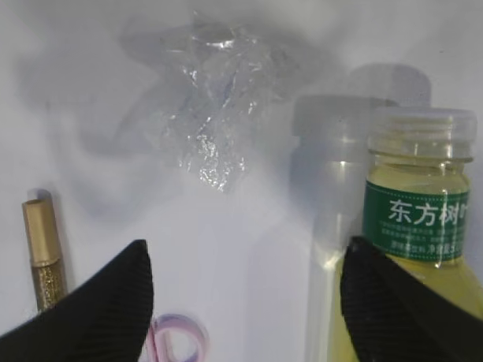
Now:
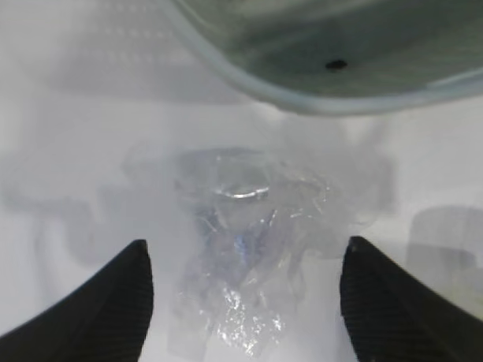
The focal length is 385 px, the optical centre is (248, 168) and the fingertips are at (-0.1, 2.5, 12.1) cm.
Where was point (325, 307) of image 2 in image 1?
[277, 145]
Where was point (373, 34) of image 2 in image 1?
out of view
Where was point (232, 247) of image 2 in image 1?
[206, 92]
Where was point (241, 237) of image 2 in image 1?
[213, 83]
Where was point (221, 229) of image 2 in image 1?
[197, 74]
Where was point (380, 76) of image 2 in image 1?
out of view
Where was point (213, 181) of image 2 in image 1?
[191, 31]
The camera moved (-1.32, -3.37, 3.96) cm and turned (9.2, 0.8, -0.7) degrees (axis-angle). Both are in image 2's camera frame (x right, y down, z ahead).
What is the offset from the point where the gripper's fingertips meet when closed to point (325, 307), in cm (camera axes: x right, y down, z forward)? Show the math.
In image 1: (277, 145)
Lens distortion: small
Corrected for the turn = (277, 145) rotated by (-9.2, -0.8, 0.7) degrees = (272, 207)
Disparity in y = 207 - 307 = -100 px
Pixels from centre = 207 - 168 = 39 px
Depth = (focal length * move down - pixels from centre * move ahead) / disparity = (385 * (-3.37) - 39 * 3.96) / (-100) = (-1297.45 - 154.44) / (-100) = -1451.89 / (-100) = 14.5 cm
Right of the camera = (x - centre x) * depth / focal length = (325 - 248) * 14.5 / 385 = 2.9 cm
Down from the camera = (y - centre y) * depth / focal length = (307 - 168) * 14.5 / 385 = 5.2 cm
From the fingertips = (right, down, depth) - fingertips = (2.9, 5.2, 14.5) - (-0.1, 2.5, 12.1) = (3.0, 2.7, 2.4) cm
Would the fingertips close on that exact spot? no
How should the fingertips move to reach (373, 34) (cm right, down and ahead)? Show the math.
In image 1: out of view, so can't triangulate
Depth: about 14.5 cm
Right of the camera = (x - centre x) * depth / focal length = (373 - 248) * 14.5 / 385 = 4.7 cm
Down from the camera = (y - centre y) * depth / focal length = (34 - 168) * 14.5 / 385 = -5.0 cm
From the fingertips = (right, down, depth) - fingertips = (4.7, -5.0, 14.5) - (-0.1, 2.5, 12.1) = (4.8, -7.5, 2.4) cm
Would the fingertips close on that exact spot? no
